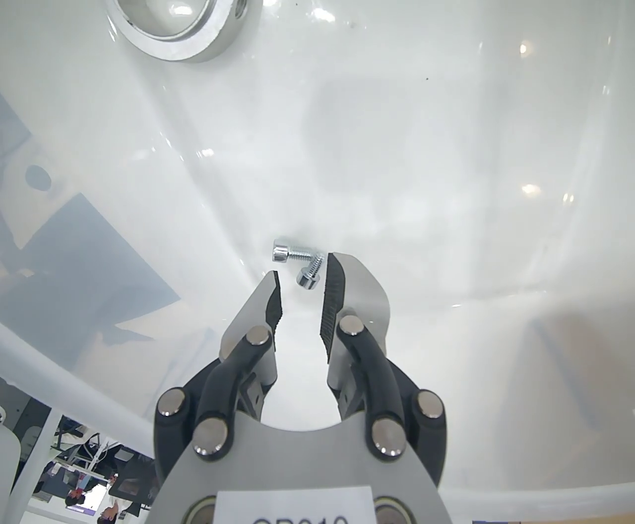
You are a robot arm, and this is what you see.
(1) does the surface at column 306, row 254 sit closer to the lens than the surface at column 166, row 8 does
Reply YES or NO.
Solution: NO
(2) does the surface at column 308, row 38 sit closer to the lens than the surface at column 398, row 233 does
Reply YES or NO.
Solution: YES
(3) does the surface at column 496, row 243 sit closer to the lens than the surface at column 463, row 39 does
Reply YES or NO.
Solution: NO
